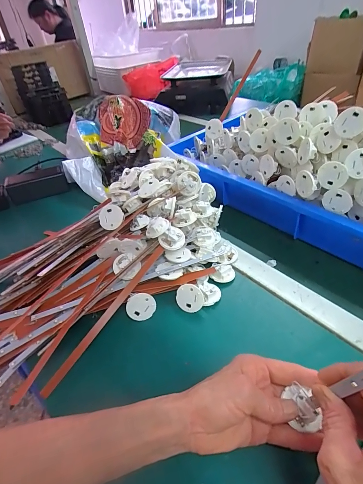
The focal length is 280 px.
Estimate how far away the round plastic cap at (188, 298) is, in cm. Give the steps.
Edge pixels: (190, 283), (190, 313)
Real span: about 4.0 cm
Apparent span = 313 - 283 = 30 px
Distance = focal length * real span / apparent span = 280 * 4.0 / 30 = 37.3 cm
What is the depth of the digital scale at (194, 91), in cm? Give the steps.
Edge pixels: (157, 96), (230, 96)
Real span: about 29.8 cm
Apparent span = 230 - 157 = 73 px
Distance = focal length * real span / apparent span = 280 * 29.8 / 73 = 114.3 cm
